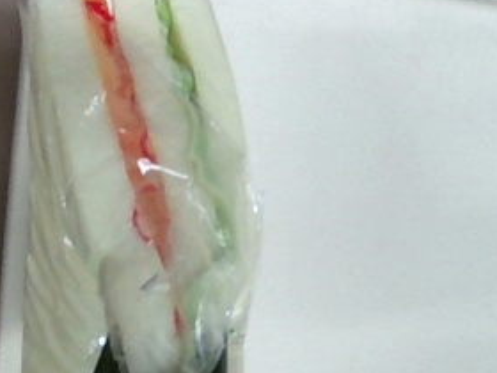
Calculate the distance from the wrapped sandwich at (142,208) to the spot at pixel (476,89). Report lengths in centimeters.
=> My estimate is 25.9 centimeters.
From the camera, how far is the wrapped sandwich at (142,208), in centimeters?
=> Maybe 15.2 centimeters.
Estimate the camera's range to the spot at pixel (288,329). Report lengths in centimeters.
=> I'd estimate 38.6 centimeters.
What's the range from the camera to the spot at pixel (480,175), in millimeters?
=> 377 millimeters, roughly.
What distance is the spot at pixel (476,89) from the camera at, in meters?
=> 0.360 meters from the camera.
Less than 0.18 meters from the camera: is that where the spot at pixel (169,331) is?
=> yes
